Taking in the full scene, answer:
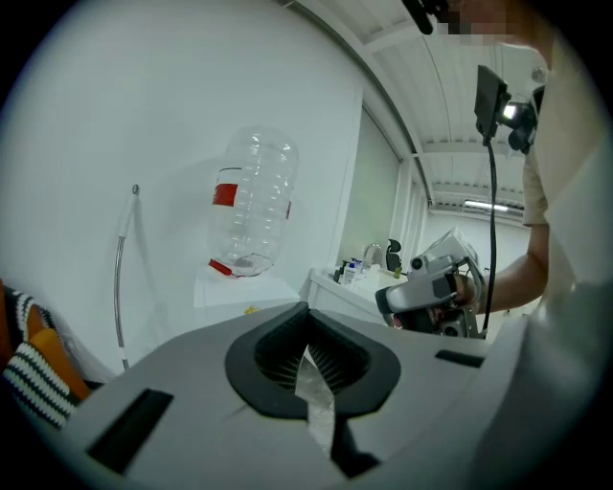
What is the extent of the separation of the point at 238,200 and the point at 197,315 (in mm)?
296

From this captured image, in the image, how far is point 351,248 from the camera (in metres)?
1.376

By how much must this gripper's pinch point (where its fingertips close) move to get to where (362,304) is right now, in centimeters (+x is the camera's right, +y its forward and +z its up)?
(24.6, 50.1, -23.4)

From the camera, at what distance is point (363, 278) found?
42.24 inches

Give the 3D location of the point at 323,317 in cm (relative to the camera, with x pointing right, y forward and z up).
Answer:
(1.2, 9.7, -5.4)

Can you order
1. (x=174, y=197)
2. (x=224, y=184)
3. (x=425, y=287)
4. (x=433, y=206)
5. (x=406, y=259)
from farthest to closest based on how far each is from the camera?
1. (x=433, y=206)
2. (x=406, y=259)
3. (x=174, y=197)
4. (x=224, y=184)
5. (x=425, y=287)

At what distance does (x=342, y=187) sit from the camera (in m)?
0.944

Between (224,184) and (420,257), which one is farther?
(224,184)

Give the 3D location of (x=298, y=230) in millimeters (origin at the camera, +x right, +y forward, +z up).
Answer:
(-46, 771, 65)

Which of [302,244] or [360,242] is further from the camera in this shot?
[360,242]

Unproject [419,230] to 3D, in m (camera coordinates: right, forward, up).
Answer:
(2.955, 3.274, 0.318)

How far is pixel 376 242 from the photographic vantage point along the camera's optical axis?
5.922 feet

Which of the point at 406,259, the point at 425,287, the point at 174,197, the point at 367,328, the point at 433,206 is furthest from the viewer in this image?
the point at 433,206

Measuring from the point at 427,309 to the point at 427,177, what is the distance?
12.286 ft

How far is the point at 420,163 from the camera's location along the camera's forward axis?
6.941 feet

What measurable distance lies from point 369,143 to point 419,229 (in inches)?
121.15

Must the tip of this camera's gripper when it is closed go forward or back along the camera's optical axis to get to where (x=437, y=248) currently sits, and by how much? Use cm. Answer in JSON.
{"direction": "forward", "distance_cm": 6.1}

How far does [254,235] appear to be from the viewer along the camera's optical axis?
1.314 feet

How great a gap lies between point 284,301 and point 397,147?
2631 millimetres

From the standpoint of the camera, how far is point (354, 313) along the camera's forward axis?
64.1cm

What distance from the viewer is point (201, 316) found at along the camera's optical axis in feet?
0.886

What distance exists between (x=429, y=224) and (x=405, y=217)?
3072 millimetres

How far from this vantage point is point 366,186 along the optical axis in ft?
4.564

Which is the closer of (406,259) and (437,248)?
(437,248)

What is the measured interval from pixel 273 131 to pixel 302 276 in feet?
2.374

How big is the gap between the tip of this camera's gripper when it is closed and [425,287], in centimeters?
10.4

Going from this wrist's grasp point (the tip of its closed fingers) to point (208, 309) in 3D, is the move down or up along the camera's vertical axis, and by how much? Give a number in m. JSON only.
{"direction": "down", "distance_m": 0.102}
